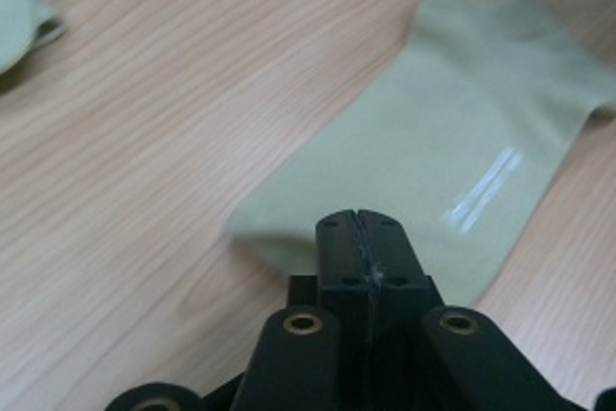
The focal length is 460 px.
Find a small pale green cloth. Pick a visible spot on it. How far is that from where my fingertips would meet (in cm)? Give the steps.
Where the fingertips would meet: pixel (350, 266), depth ~ 11.4 cm
Small pale green cloth: pixel (441, 153), depth ~ 17.1 cm
Forward = object depth - fingertip depth = 17.1 - 11.4 = 5.7 cm
Right of the fingertips ~ 3.9 cm
Down from the fingertips ~ -3.8 cm
Straight-line distance = sqrt(forward**2 + right**2 + down**2) = sqrt(5.7**2 + 3.9**2 + (-3.8)**2) = 7.9 cm
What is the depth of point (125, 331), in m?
0.130
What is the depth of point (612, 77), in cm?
20.3
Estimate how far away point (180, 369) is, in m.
0.127
